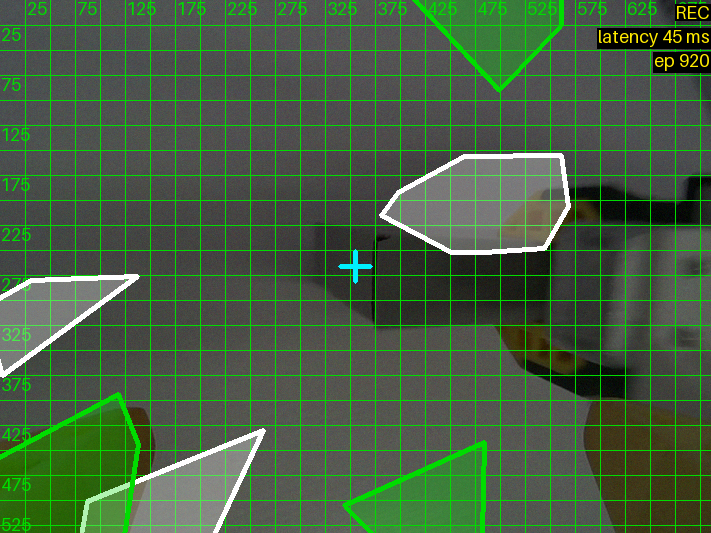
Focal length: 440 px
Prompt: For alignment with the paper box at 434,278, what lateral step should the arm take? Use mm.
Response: 29 mm right

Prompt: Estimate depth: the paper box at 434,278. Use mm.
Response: Approx. 169 mm

